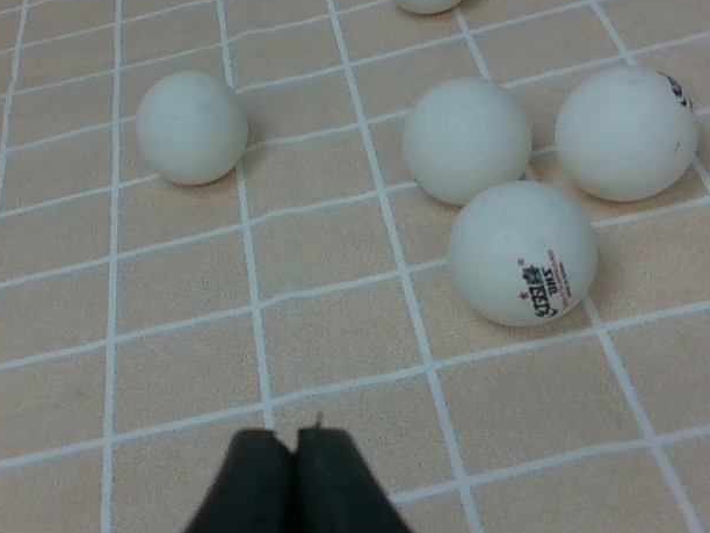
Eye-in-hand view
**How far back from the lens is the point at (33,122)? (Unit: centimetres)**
42.2

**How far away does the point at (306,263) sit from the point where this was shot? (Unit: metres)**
0.340

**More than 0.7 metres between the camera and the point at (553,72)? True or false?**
false

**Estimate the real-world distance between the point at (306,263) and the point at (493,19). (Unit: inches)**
5.6

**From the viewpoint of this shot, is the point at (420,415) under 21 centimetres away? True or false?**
false

